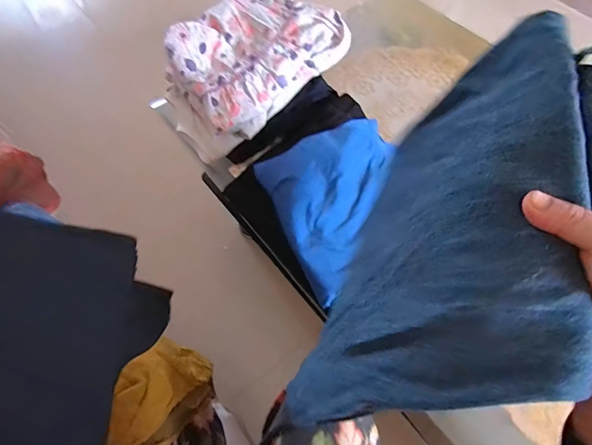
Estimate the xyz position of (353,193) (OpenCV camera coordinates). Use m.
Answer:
(0.094, -0.047, 0.612)

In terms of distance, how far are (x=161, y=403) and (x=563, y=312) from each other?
505 millimetres

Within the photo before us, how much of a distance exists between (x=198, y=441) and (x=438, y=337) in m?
0.49

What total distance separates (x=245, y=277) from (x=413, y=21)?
3.063ft

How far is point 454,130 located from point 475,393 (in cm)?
22.2

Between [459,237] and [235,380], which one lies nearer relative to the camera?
[459,237]

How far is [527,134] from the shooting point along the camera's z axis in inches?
10.75

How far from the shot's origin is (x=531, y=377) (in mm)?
234

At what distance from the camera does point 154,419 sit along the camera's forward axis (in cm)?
50.0

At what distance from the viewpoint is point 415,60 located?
0.92 metres

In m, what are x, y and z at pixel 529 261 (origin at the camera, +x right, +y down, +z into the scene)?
(0.154, 0.026, 0.249)

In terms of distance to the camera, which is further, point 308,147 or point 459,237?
point 308,147

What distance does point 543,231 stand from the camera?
25.1cm

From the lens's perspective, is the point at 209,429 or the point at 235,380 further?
the point at 235,380

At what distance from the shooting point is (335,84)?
2.859ft

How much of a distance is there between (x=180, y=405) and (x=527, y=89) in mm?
579

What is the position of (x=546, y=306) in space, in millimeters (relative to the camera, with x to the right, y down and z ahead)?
(162, 55, 242)

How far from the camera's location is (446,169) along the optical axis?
32.3 cm

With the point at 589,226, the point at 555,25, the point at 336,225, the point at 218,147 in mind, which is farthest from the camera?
the point at 218,147

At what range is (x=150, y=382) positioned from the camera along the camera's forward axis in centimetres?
51.5

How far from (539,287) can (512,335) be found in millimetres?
36

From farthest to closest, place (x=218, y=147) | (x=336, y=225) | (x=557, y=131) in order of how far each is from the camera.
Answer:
(x=218, y=147) > (x=336, y=225) > (x=557, y=131)

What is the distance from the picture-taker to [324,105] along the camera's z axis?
715mm
